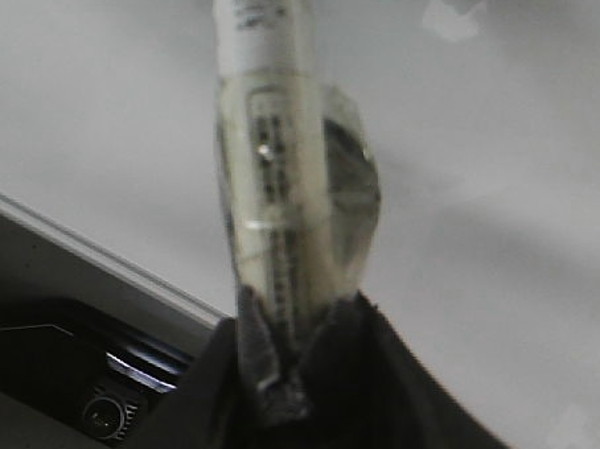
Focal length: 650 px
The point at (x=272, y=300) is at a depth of 4 inches.
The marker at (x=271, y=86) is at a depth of 4 inches.
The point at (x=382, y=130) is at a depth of 7 inches.
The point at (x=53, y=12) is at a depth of 7 inches.
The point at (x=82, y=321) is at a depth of 37 inches.
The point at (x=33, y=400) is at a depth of 32 inches.
